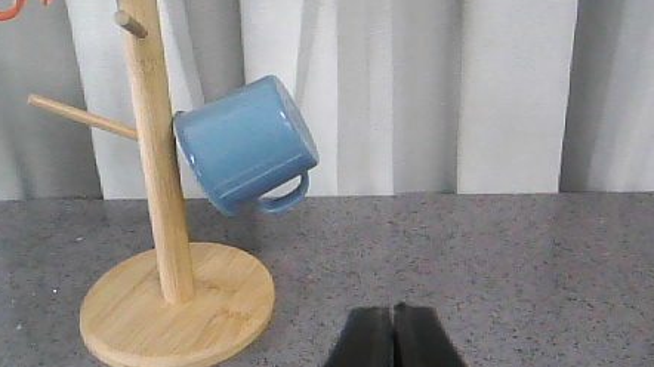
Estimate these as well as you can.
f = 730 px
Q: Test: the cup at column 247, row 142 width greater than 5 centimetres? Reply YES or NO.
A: YES.
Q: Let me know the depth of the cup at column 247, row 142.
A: 44.5 centimetres.
